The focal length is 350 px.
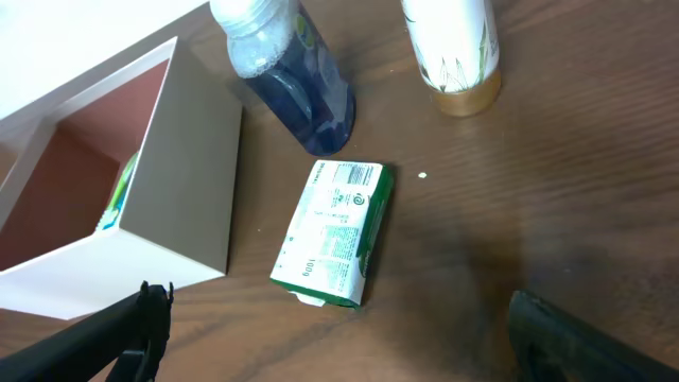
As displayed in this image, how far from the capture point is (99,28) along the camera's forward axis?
0.62m

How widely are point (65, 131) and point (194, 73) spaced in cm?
18.2

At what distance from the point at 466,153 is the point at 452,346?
0.12 m

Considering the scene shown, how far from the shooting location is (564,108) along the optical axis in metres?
0.21

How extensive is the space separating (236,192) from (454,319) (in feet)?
0.69

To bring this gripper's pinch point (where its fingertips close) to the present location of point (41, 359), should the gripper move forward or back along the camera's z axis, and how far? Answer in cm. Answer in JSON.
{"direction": "back", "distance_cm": 3.5}

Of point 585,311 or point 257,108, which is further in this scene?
point 257,108

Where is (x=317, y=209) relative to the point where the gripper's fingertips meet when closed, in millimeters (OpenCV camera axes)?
(-12, -22, 122)

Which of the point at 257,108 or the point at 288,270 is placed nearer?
the point at 288,270

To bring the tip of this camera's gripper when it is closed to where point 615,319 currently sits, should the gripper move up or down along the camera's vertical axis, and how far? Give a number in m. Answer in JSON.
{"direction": "down", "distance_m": 0.023}

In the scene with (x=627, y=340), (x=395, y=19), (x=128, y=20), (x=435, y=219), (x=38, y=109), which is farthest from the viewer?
(x=38, y=109)

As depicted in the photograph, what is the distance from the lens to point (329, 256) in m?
0.20

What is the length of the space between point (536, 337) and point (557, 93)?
0.626 ft

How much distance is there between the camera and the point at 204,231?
0.27 meters

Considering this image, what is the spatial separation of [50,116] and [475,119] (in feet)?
1.35

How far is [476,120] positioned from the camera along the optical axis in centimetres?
23.3

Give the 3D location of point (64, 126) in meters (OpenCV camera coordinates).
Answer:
(-0.289, -0.067, 0.361)

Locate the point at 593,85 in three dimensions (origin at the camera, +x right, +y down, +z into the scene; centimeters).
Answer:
(15.7, -6.4, 20.8)

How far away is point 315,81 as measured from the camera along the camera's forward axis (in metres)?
0.24

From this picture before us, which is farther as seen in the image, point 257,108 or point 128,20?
point 128,20

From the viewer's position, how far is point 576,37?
0.23 meters

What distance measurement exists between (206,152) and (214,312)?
0.421ft

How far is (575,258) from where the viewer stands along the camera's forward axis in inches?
6.68

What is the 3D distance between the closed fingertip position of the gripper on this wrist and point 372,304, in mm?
116

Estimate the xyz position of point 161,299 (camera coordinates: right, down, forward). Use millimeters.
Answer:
(-48, 30, 94)

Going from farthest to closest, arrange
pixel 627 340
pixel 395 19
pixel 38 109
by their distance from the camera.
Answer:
pixel 38 109 > pixel 395 19 > pixel 627 340

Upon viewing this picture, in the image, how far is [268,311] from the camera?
9.14 inches
